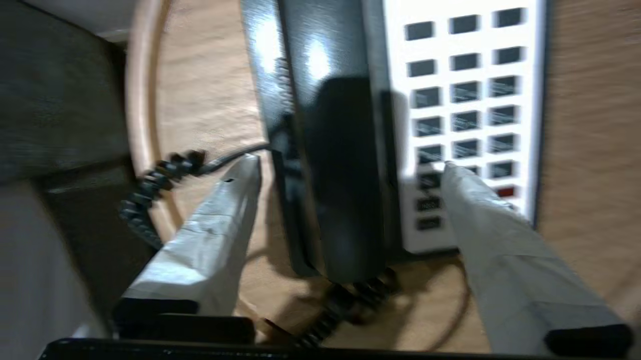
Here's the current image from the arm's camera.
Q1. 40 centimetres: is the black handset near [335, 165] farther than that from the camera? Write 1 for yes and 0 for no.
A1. 0

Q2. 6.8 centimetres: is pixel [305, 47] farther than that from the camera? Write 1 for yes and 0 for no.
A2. 1

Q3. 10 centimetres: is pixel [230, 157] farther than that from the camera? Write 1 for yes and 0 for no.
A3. 1

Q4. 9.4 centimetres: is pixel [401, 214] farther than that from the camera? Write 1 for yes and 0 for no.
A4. 1

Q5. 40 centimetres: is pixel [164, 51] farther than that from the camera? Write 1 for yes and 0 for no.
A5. 0

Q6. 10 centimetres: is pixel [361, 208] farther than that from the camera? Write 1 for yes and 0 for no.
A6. 1

